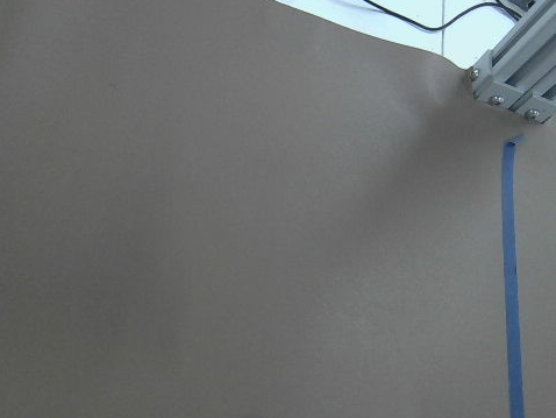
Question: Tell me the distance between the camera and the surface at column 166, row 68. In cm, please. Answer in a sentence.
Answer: In this image, the depth of the surface at column 166, row 68 is roughly 34.8 cm.

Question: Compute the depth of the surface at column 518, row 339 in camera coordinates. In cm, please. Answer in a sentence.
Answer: In this image, the depth of the surface at column 518, row 339 is roughly 33.4 cm.

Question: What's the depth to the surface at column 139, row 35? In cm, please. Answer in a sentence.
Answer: In camera coordinates, the surface at column 139, row 35 has a depth of 35.2 cm.

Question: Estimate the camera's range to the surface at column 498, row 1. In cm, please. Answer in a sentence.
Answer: The z-distance from the camera to the surface at column 498, row 1 is 66.7 cm.

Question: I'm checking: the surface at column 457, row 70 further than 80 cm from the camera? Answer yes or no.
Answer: no

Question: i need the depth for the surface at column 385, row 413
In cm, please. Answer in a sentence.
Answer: The distance between the lens and the surface at column 385, row 413 is 28.8 cm.

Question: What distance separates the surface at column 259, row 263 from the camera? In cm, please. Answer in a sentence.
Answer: The z-distance from the camera to the surface at column 259, row 263 is 30.6 cm.

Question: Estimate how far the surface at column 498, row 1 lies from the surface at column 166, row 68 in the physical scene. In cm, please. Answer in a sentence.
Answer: The surface at column 166, row 68 and the surface at column 498, row 1 are 49.4 cm apart.

